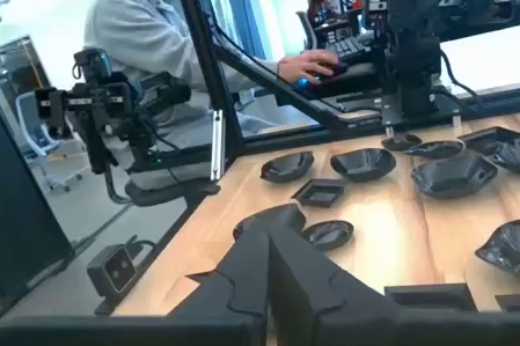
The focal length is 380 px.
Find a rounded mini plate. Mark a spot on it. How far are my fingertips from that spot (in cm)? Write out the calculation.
Where the fingertips would meet: at (268, 237), depth ≈ 10.9 cm
Rounded mini plate: at (367, 164), depth ≈ 55.8 cm
Forward = object depth - fingertip depth = 55.8 - 10.9 = 44.9 cm
Right of the fingertips ≈ 19.1 cm
Down from the fingertips ≈ -3.1 cm
Distance = √(forward² + right² + down²) = √(44.9² + 19.1² + (-3.1)²) = 48.9 cm
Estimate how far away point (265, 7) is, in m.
4.075
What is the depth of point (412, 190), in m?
0.481
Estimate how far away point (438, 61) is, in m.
0.621
